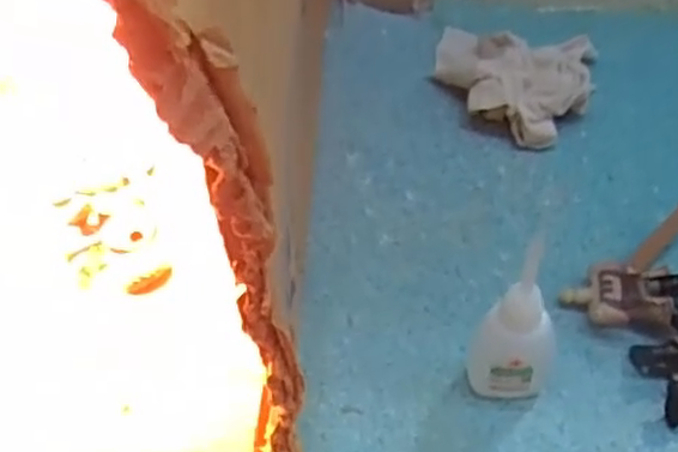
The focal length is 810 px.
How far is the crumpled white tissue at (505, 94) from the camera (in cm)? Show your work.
Edge pixels: (433, 76), (590, 76)
True size ≈ 8.7 cm
Size in the image = 590 - 433 = 157 px
Depth = focal length × true size / size in the image = 810 × 8.7 / 157 = 44.9 cm
